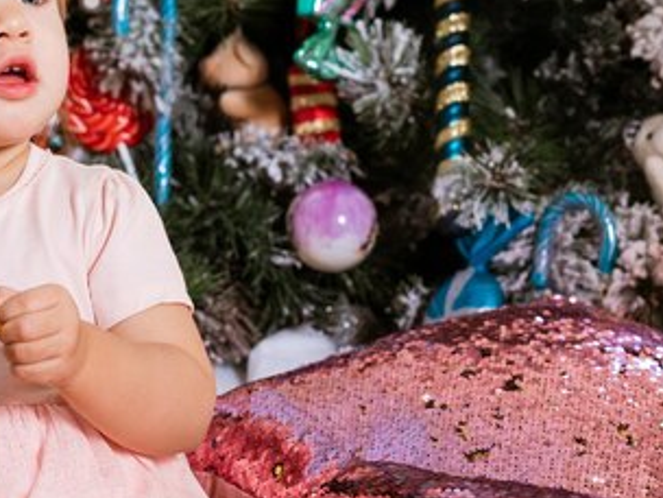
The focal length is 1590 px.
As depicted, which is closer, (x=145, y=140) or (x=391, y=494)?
(x=391, y=494)

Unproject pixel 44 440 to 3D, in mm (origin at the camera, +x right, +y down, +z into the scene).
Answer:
(-162, 108, 894)

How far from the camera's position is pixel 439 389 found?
41.6 inches

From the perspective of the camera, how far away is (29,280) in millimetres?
916

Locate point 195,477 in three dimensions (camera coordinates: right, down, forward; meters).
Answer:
(-0.09, 0.15, 1.02)

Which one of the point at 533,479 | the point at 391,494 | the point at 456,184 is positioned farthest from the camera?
the point at 456,184

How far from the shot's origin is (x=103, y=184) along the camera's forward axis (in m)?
0.96

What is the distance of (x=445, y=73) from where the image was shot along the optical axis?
1636 mm

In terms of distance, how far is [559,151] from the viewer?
5.52ft

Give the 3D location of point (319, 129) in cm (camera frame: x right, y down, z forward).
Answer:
(-1, -13, 170)

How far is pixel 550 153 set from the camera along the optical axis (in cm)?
167

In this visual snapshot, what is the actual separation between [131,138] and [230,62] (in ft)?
0.44

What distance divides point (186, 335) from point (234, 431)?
0.12 m

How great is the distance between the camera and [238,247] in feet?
5.57

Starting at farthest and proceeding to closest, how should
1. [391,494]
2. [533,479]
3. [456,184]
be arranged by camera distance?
[456,184], [533,479], [391,494]

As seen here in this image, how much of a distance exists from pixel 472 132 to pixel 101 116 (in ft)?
1.28

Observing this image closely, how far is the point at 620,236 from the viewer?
5.26ft

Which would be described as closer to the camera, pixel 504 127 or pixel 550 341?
pixel 550 341

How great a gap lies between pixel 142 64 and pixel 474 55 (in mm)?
371

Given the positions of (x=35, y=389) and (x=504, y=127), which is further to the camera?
(x=504, y=127)

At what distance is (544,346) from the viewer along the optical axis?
1.09 meters

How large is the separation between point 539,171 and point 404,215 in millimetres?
170

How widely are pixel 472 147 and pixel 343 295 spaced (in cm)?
23
